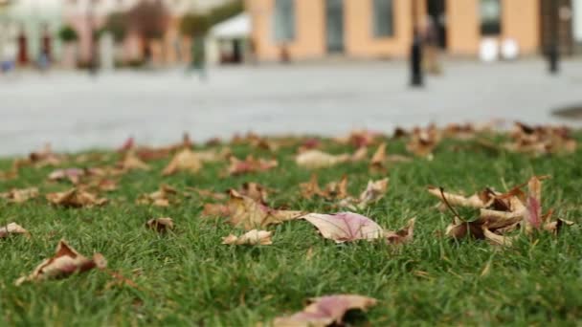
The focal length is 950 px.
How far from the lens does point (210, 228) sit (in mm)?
2664

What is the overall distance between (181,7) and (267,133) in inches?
2178

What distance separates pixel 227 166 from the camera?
4.79 meters

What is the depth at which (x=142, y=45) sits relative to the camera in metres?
63.6

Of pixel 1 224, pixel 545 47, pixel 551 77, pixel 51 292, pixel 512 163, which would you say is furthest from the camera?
pixel 545 47

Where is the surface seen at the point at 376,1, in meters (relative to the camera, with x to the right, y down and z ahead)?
(3.88, -7.35, 42.84)

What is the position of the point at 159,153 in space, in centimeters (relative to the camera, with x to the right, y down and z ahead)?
(-82, -6, 589)

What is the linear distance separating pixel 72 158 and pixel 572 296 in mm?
4858

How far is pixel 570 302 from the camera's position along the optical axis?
70.9 inches

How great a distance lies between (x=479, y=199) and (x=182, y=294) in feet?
4.29

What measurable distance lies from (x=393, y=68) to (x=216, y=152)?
95.0ft

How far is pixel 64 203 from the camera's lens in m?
3.43

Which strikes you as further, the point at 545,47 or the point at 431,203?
the point at 545,47

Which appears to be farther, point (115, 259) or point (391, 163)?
point (391, 163)

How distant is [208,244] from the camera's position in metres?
2.45

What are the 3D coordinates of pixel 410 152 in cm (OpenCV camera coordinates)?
(65, -6, 514)

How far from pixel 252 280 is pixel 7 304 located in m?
0.51

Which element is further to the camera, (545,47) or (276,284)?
(545,47)

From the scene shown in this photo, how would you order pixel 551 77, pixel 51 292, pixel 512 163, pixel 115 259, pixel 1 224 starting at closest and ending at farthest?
pixel 51 292 < pixel 115 259 < pixel 1 224 < pixel 512 163 < pixel 551 77

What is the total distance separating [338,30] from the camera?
143 ft

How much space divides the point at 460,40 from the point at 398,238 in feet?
126

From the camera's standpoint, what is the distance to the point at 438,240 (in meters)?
2.38

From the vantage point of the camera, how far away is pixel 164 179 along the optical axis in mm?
4465
